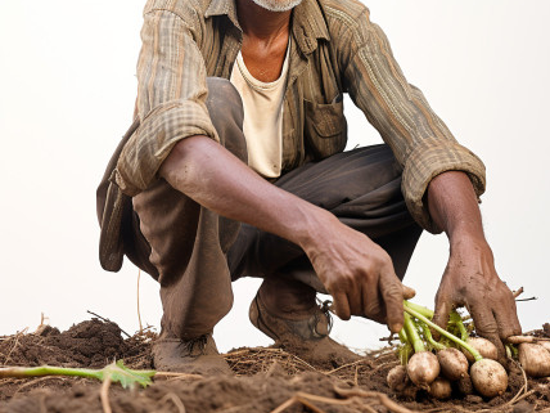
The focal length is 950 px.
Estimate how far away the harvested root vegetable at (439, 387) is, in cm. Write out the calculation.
Endpoints: (427, 389), (452, 389)
True span ≈ 6.7 cm
Span in the image = 452 - 427 = 25 px
Distance = focal length * true span / span in the image = 950 * 6.7 / 25 = 254.6 cm
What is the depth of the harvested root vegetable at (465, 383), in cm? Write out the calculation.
Endpoints: (464, 374), (470, 394)
True span ≈ 5.6 cm
Span in the image = sqrt((470 - 464)^2 + (394 - 374)^2) = 21 px
Distance = focal length * true span / span in the image = 950 * 5.6 / 21 = 253.3 cm
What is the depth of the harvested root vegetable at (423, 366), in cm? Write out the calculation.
Endpoints: (423, 350), (423, 387)
True span ≈ 9.5 cm
Span in the image = 387 - 350 = 37 px
Distance = focal length * true span / span in the image = 950 * 9.5 / 37 = 243.9 cm
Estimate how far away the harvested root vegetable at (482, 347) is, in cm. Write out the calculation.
Endpoints: (463, 350), (497, 350)
True span ≈ 9.6 cm
Span in the image = 497 - 463 = 34 px
Distance = focal length * true span / span in the image = 950 * 9.6 / 34 = 268.2 cm
